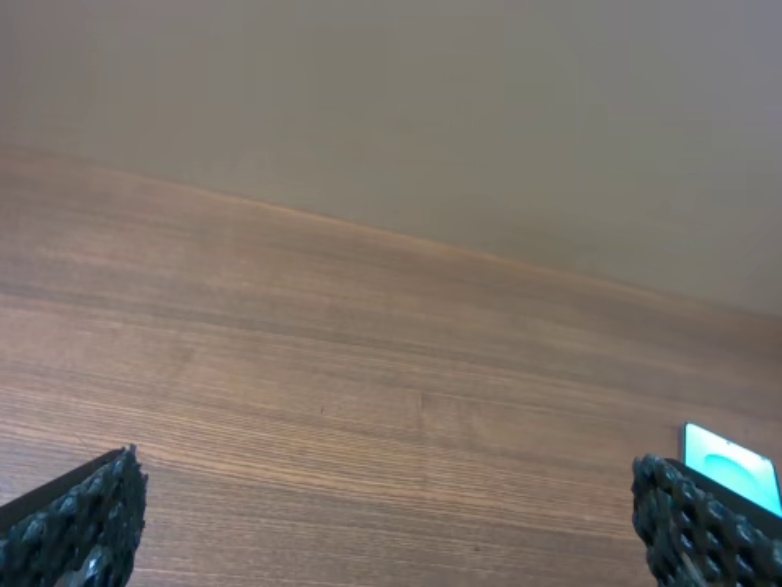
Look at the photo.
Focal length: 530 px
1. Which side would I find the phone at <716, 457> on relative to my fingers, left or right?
For the phone at <716, 457>, it's right.
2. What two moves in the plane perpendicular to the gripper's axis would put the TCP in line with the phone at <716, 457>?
It's 240mm to the right and 213mm down in the gripper's frame.
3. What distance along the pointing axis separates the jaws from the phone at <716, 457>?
Close to 232mm.
